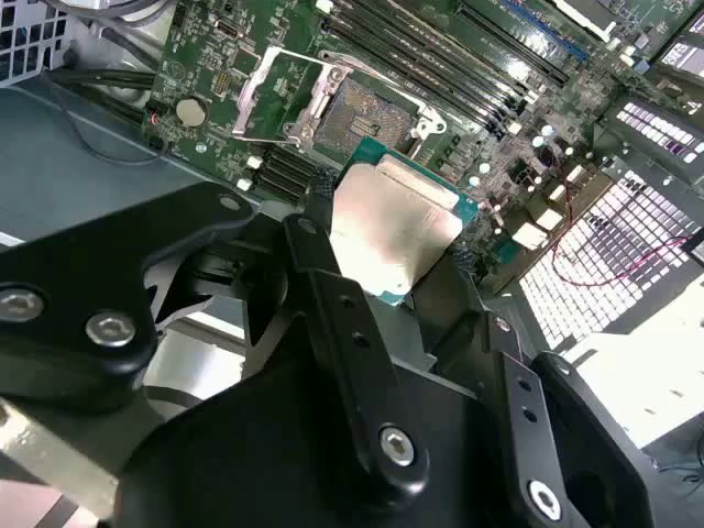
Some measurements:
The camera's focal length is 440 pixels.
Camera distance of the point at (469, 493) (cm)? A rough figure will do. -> 7 centimetres
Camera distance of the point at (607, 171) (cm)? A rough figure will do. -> 30 centimetres
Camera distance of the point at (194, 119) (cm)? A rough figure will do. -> 31 centimetres
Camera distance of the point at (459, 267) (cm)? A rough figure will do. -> 14 centimetres
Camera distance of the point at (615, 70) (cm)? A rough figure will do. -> 25 centimetres
